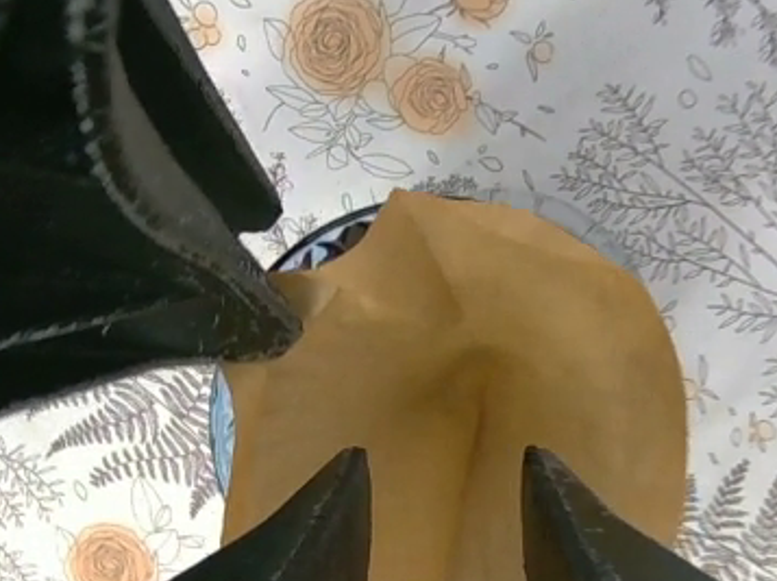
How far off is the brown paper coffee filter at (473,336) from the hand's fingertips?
0.048 metres in a straight line.
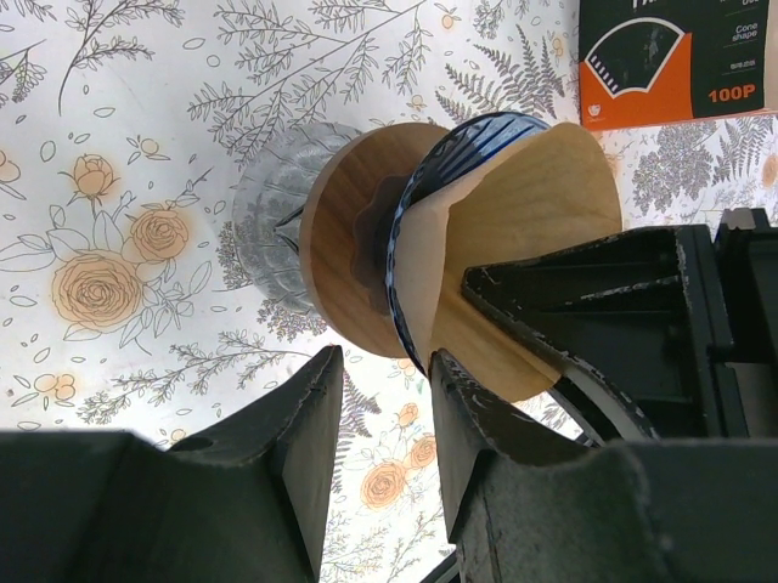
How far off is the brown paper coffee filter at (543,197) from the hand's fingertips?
0.084 metres in a straight line.
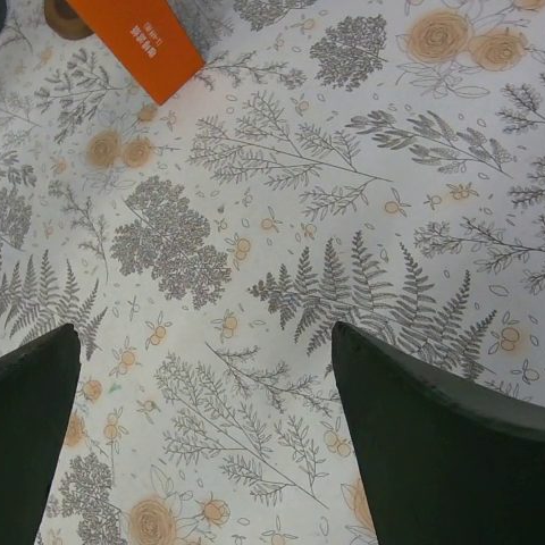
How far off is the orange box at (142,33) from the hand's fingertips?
0.279 metres in a straight line.
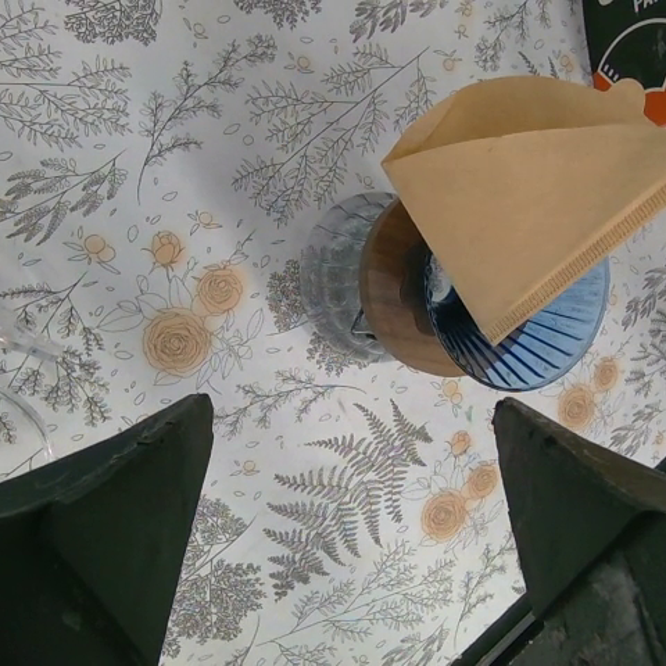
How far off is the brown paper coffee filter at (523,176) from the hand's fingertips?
0.091 metres in a straight line.
